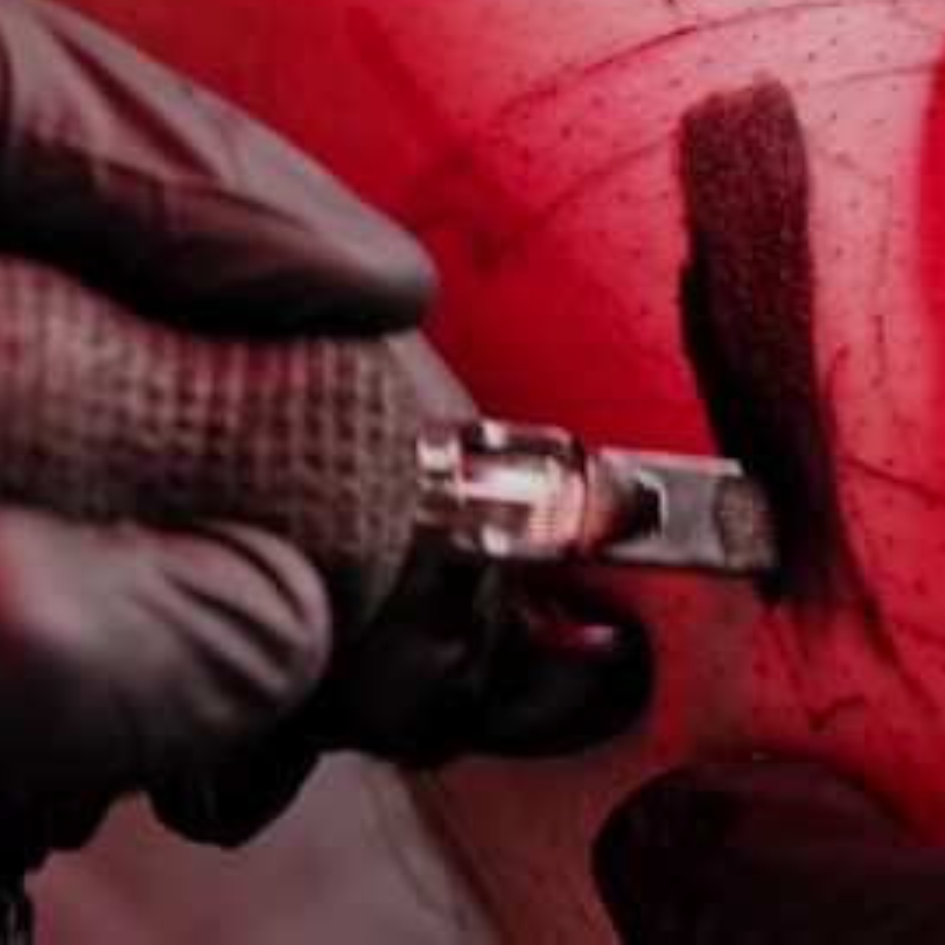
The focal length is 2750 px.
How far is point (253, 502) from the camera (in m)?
0.253
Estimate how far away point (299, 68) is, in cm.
33.4
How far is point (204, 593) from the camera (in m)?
0.246
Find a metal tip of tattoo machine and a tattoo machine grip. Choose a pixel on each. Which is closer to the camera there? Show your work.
Metal tip of tattoo machine: at (589, 502), depth: about 27.4 cm
Tattoo machine grip: at (117, 425), depth: about 24.9 cm
Comparison: 24.9 < 27.4
Answer: tattoo machine grip
